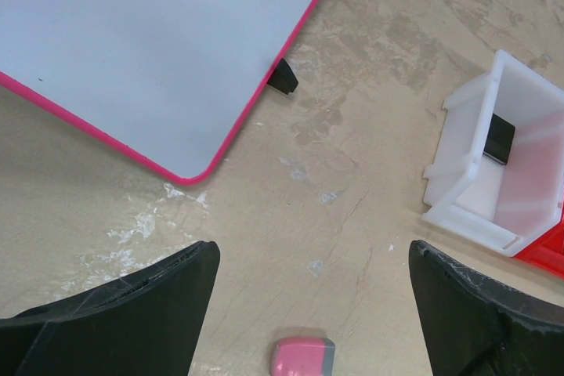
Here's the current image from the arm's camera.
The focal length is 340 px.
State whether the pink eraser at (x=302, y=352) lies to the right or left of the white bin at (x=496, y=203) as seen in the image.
left
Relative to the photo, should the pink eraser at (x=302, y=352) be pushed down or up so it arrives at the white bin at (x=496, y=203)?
up
